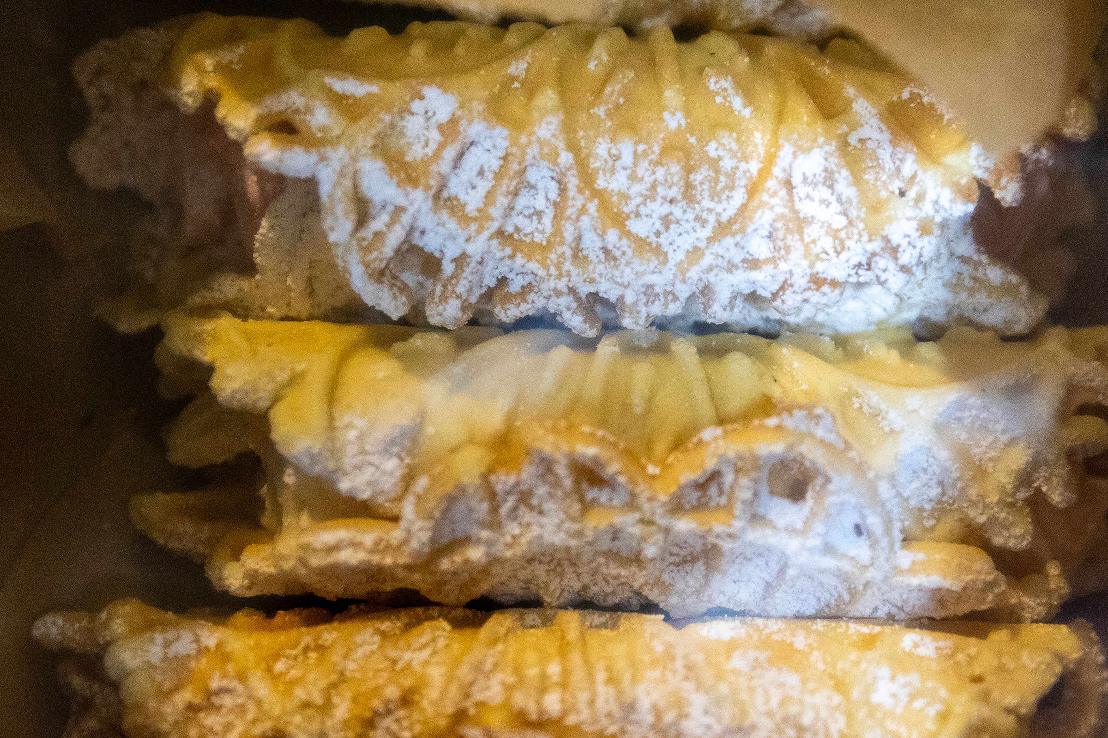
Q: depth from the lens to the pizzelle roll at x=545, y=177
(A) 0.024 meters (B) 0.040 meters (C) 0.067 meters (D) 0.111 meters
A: (D)
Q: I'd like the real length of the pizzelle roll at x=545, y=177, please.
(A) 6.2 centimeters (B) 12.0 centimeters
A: (B)
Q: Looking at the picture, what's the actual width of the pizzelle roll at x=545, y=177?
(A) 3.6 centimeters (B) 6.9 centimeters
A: (A)
